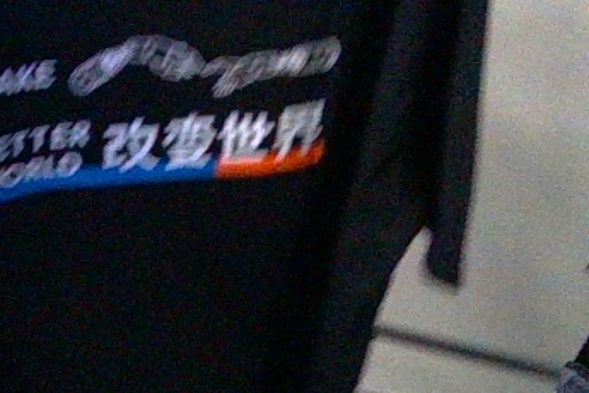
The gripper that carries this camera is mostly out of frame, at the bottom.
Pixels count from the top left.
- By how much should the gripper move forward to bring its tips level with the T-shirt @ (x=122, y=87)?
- 31.5 cm.
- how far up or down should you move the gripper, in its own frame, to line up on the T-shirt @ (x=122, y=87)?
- 5.7 cm down.
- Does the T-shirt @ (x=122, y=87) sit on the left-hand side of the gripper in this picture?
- Yes.
